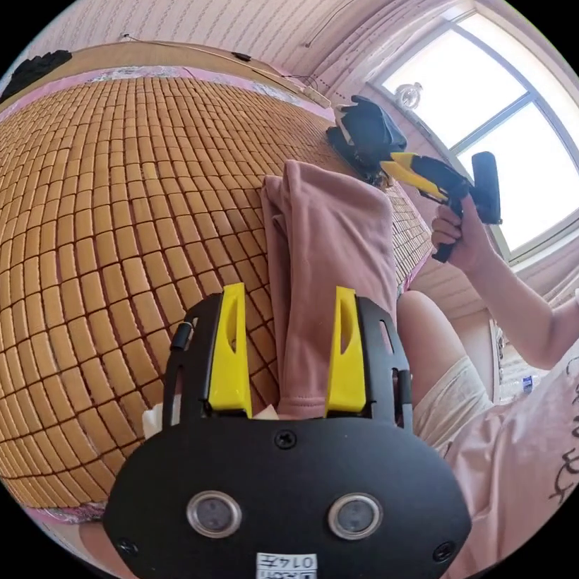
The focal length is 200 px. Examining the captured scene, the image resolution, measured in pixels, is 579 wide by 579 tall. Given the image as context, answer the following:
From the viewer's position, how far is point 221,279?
0.248 meters

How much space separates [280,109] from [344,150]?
0.330m

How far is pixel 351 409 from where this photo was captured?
0.061m

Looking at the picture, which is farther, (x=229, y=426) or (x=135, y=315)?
(x=135, y=315)

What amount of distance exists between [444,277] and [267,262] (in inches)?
81.15

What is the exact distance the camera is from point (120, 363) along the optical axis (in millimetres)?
152

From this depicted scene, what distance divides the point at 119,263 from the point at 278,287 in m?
0.210

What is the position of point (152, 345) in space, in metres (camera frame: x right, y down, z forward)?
(-0.145, 0.060, 0.178)

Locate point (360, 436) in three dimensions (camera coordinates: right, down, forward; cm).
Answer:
(2.0, 4.3, 4.7)

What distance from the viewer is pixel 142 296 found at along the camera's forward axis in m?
0.188

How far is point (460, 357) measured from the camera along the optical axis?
14.71 inches

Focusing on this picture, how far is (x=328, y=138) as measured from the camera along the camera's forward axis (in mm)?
725

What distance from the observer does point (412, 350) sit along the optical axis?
0.435 meters

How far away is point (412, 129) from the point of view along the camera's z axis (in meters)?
1.242

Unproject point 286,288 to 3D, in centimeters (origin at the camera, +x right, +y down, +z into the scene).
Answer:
(-0.4, -0.1, 28.0)

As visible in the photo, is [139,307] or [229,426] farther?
[139,307]

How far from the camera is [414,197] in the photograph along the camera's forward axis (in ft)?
5.022

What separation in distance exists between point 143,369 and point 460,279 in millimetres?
2269

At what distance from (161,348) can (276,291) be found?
6.36 inches

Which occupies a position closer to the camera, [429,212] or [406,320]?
[406,320]

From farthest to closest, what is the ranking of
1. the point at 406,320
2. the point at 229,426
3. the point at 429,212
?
1. the point at 429,212
2. the point at 406,320
3. the point at 229,426

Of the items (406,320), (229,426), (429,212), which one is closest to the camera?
(229,426)

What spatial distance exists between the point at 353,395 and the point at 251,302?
0.211 meters
